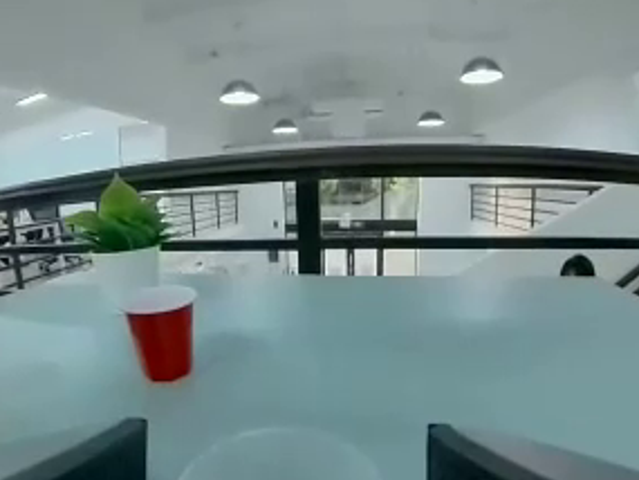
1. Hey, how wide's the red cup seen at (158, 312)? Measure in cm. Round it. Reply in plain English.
To fit around the red cup seen at (158, 312), the fingers should spread 6cm.
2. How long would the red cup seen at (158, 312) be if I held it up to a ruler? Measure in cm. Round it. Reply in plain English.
The real-world length of the red cup seen at (158, 312) comes to approximately 10cm.
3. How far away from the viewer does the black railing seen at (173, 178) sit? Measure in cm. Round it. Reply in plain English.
The depth of the black railing seen at (173, 178) is 89cm.
